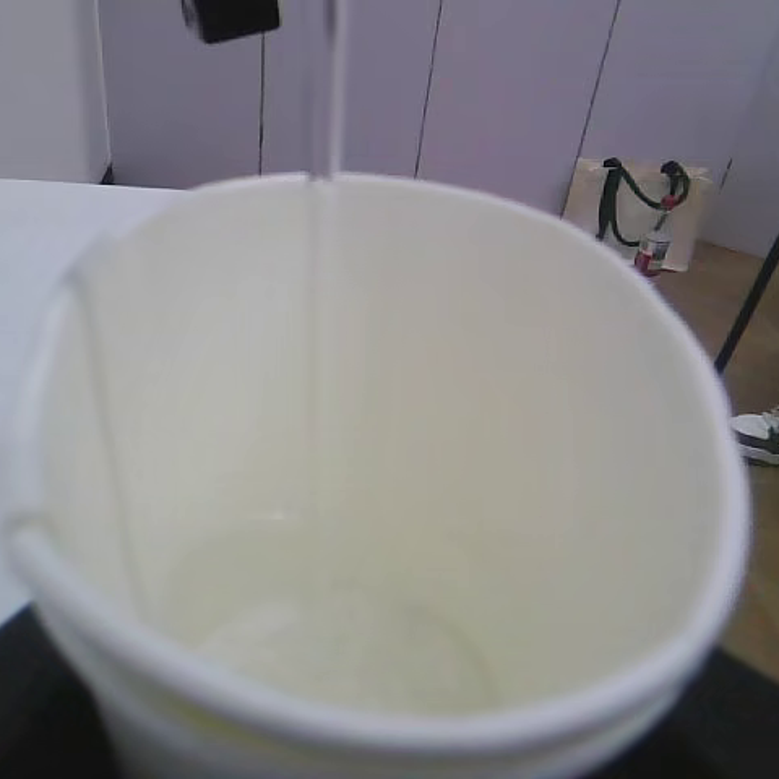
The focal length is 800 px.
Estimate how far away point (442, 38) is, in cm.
155.2
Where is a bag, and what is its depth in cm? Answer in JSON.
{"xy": [606, 182], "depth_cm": 176.4}
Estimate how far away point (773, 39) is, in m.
1.633
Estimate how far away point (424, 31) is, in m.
1.544
